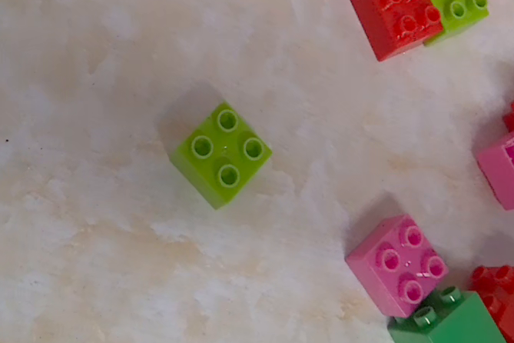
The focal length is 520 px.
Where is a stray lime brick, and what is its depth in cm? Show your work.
Pixel: (220, 154)
Endpoints: (193, 184), (250, 127)
Size in pixels = √((250 - 193)² + (184 - 127)²) = 81 px
Physical size ≈ 3.4 cm
Distance = focal length · physical size / size in pixels = 520 · 3.4 / 81 = 21.8 cm
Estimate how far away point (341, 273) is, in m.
0.246
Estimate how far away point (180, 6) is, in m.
0.254
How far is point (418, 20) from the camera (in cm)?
26.5
